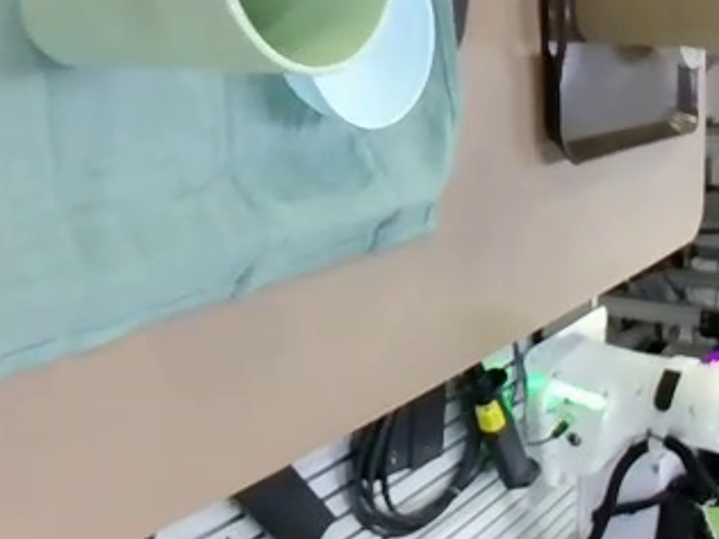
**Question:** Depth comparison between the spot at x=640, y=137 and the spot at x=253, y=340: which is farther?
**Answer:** spot at x=640, y=137

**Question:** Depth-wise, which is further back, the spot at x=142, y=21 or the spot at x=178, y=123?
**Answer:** spot at x=178, y=123

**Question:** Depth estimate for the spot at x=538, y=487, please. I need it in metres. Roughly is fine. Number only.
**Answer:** 1.14

